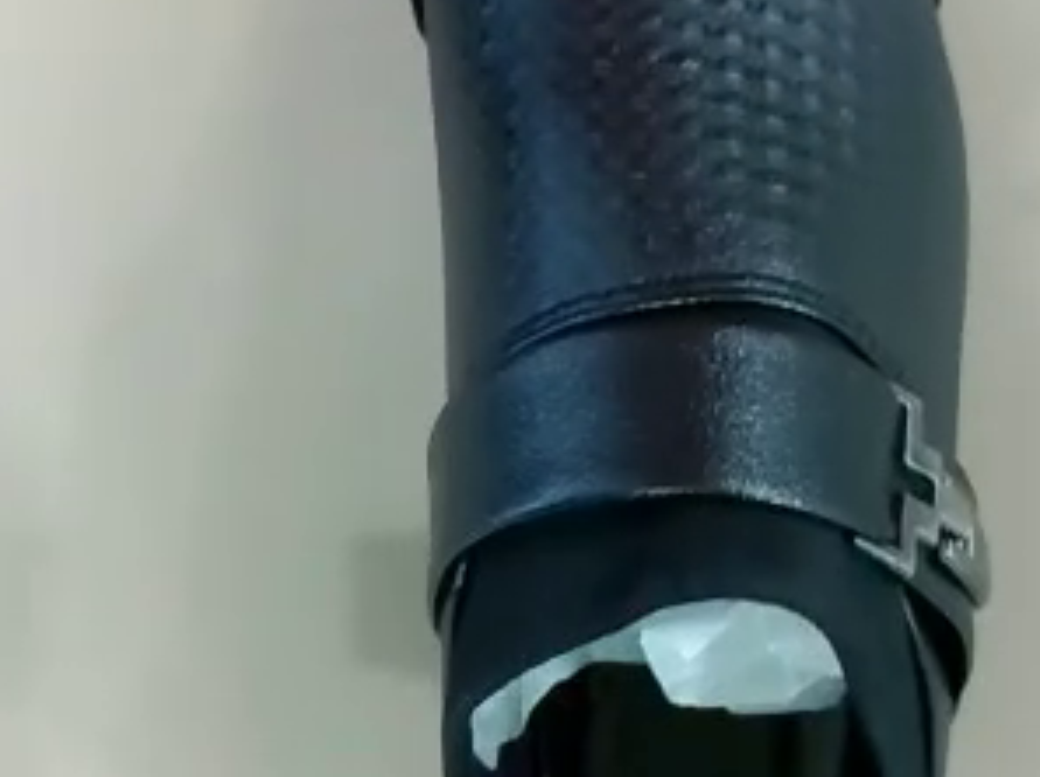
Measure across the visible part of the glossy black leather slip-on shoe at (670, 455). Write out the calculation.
True size ~ 6.9 cm
Edge pixels: (431, 464), (952, 446)
Size in pixels = sqrt((952 - 431)**2 + (464 - 446)**2) = 521 px
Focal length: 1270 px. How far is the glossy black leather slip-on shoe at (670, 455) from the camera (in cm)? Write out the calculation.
Distance from the camera = focal length * true size / size in pixels = 1270 * 6.9 / 521 = 16.8 cm
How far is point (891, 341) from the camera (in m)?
0.151
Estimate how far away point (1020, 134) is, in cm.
20.0
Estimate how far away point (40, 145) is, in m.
0.242
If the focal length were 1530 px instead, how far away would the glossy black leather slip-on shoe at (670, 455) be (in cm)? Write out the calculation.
Distance from the camera = focal length * true size / size in pixels = 1530 * 6.9 / 521 = 20.3 cm
